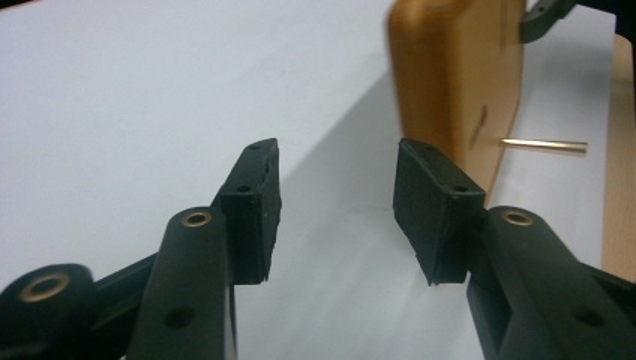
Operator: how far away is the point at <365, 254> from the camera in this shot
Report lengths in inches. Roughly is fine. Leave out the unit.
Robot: 6
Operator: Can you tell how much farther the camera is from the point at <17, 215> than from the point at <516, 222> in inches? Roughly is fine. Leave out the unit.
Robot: 4
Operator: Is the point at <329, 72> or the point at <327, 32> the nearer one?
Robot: point at <329, 72>
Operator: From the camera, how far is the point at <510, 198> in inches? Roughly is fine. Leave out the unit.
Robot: 8
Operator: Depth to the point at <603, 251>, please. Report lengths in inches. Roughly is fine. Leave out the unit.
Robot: 7
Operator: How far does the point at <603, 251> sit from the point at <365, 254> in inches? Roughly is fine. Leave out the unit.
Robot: 5
